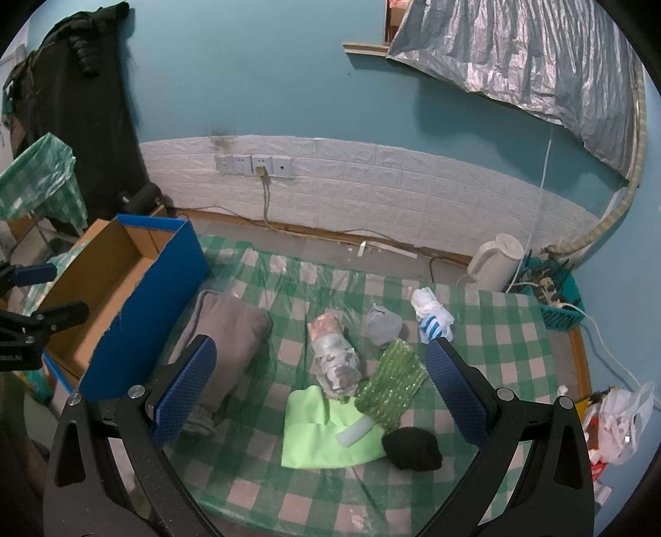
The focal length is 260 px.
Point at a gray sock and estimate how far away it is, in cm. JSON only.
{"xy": [382, 324], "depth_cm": 32.0}
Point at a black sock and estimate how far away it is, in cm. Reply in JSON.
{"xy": [413, 448], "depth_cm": 21.0}
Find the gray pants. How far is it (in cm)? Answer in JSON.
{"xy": [223, 331], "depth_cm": 30.2}
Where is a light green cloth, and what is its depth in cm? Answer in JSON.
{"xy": [322, 438], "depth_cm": 25.1}
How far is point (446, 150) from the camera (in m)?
0.667
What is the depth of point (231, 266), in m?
0.422
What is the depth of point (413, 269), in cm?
94.0
